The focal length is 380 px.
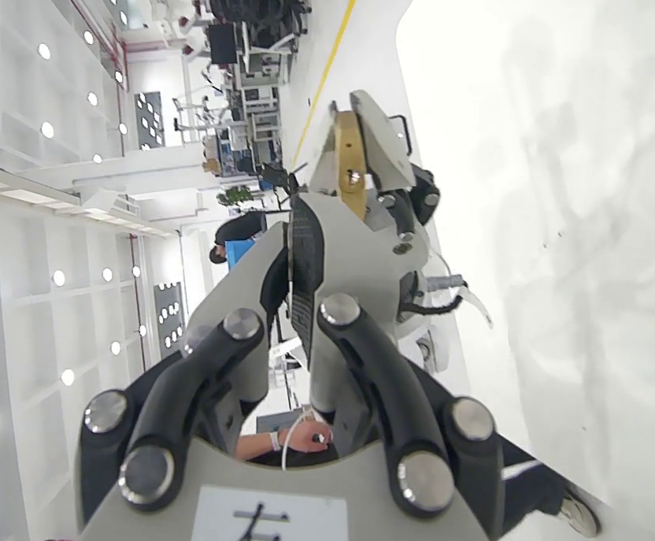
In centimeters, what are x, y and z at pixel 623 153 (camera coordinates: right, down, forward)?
(21.2, -8.4, 28.9)

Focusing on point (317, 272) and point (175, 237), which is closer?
point (317, 272)

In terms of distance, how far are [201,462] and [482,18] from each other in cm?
47.2

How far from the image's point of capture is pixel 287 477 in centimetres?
6.4

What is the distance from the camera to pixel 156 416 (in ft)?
0.218

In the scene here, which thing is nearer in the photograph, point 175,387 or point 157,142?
point 175,387

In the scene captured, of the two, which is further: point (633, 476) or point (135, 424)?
point (633, 476)

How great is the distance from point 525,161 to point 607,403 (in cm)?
22.3

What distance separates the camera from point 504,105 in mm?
390

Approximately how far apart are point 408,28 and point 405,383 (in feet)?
1.937

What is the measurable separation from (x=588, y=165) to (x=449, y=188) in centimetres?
21.5

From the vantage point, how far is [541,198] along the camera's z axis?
0.377 metres

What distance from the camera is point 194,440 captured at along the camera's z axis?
0.068 meters

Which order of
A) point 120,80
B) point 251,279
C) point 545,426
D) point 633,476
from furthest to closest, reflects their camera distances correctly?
point 120,80, point 545,426, point 633,476, point 251,279

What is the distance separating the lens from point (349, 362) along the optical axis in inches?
3.43

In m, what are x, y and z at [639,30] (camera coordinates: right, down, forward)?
(0.206, -0.156, 0.250)

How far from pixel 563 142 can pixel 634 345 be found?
16.7 centimetres

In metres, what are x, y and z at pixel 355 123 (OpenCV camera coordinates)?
(0.014, -0.066, 0.168)

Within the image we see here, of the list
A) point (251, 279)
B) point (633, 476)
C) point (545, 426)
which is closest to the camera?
point (251, 279)

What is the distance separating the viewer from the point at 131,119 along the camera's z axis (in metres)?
5.487

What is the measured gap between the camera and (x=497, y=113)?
40.4cm

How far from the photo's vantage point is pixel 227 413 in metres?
0.085

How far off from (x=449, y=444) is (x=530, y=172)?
0.373 meters
